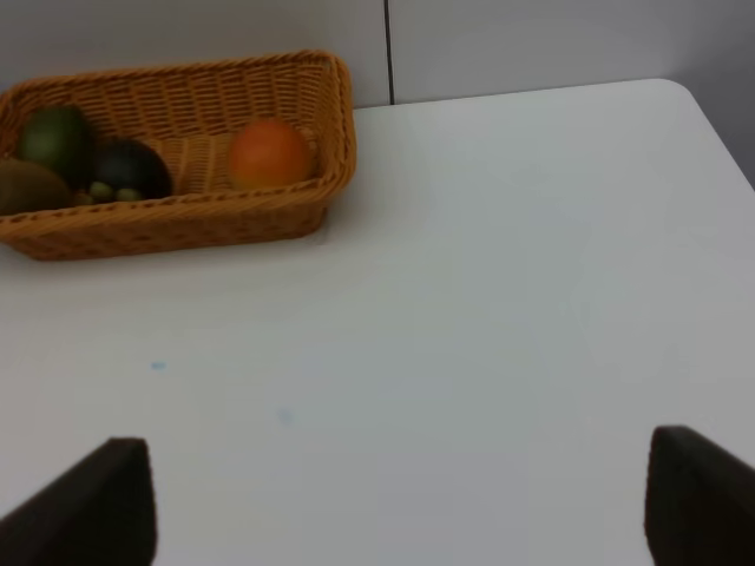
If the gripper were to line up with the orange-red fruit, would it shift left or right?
left

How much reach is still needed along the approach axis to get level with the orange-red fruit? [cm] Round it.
44

